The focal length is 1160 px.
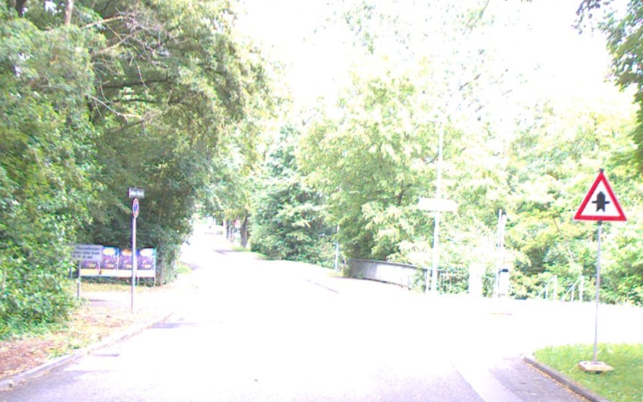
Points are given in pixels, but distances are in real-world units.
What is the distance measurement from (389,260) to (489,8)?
43890 mm

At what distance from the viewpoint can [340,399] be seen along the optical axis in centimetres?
1320

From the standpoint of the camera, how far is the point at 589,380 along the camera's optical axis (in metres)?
15.2

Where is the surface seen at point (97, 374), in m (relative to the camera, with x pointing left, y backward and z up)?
(2.93, -15.47, -2.18)

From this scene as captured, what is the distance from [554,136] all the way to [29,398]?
54.2 meters

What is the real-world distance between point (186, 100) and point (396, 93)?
27.2 meters

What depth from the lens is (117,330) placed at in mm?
23166

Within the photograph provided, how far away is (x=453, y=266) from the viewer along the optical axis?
43099 millimetres

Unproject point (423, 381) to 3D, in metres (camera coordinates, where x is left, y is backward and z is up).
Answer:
(-1.39, -15.77, -2.36)

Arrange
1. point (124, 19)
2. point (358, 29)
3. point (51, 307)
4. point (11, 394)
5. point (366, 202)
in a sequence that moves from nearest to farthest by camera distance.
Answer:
point (11, 394) → point (51, 307) → point (124, 19) → point (366, 202) → point (358, 29)

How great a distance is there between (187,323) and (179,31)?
6708 millimetres

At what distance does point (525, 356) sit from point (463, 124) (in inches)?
1554

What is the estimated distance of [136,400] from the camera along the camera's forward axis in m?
12.8

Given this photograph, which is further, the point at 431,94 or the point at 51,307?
the point at 431,94

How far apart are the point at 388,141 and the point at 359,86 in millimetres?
6831

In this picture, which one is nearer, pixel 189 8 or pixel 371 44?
pixel 189 8

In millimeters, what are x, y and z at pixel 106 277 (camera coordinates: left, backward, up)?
(7922, -43778, -2722)

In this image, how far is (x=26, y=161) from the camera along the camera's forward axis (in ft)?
64.6

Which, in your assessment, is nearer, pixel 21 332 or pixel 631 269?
pixel 21 332

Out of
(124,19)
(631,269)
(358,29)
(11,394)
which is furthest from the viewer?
(358,29)

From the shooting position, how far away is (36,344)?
740 inches

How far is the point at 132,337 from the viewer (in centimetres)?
2262

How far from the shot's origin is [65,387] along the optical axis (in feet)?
45.7
